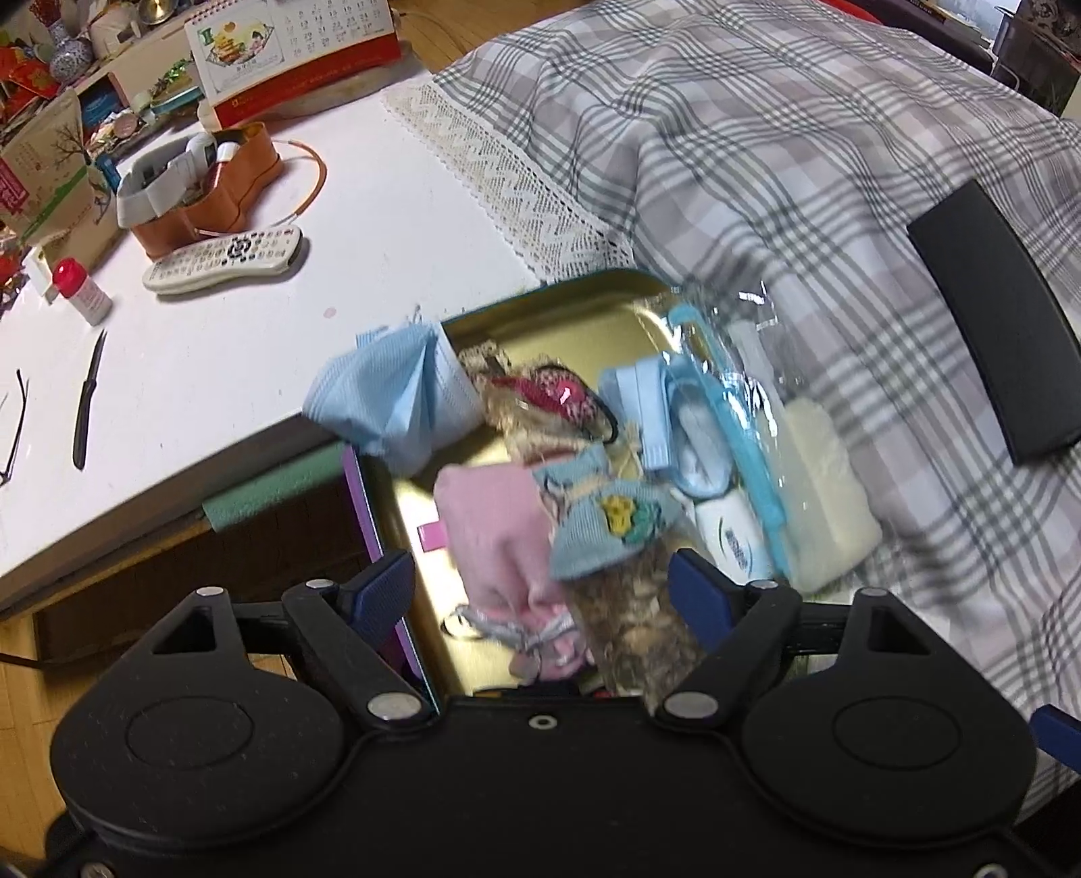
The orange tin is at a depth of 34 centimetres.
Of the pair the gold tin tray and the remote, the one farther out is the remote.
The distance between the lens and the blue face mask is 23 centimetres.
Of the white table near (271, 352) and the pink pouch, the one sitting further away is the white table.
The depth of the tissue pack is 23 centimetres.
